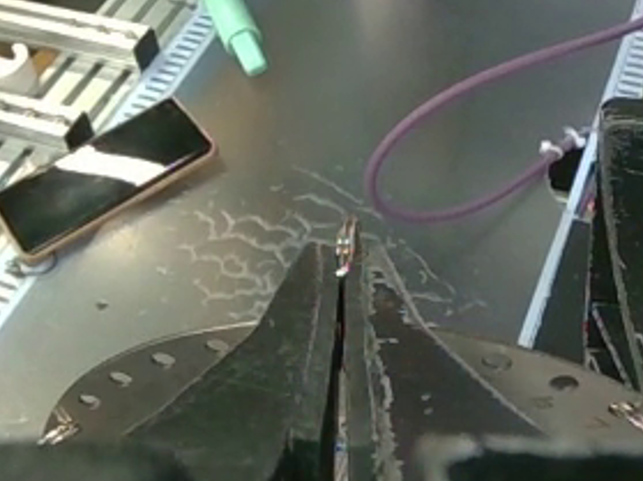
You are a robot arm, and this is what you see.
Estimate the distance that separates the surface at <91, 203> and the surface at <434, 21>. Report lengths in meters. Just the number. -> 0.329
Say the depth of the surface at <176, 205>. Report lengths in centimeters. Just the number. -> 75.2
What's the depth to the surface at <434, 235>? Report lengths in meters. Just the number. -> 0.705
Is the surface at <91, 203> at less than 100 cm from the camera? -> yes
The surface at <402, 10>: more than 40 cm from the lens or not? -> yes
